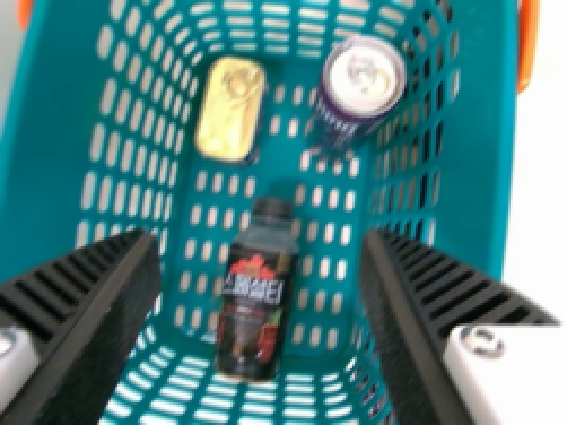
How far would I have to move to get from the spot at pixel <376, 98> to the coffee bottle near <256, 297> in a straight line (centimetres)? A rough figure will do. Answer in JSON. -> {"value_cm": 19}
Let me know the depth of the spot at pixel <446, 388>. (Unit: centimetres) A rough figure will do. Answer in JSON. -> {"value_cm": 6}
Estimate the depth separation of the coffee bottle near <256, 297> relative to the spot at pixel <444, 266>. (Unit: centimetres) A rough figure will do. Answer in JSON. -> {"value_cm": 21}
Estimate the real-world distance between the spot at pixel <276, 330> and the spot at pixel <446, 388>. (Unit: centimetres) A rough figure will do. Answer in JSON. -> {"value_cm": 25}
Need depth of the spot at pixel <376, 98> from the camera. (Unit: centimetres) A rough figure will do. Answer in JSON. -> {"value_cm": 23}
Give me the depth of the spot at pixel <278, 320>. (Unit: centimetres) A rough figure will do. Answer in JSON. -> {"value_cm": 30}
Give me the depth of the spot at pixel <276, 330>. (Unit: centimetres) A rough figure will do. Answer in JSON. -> {"value_cm": 30}
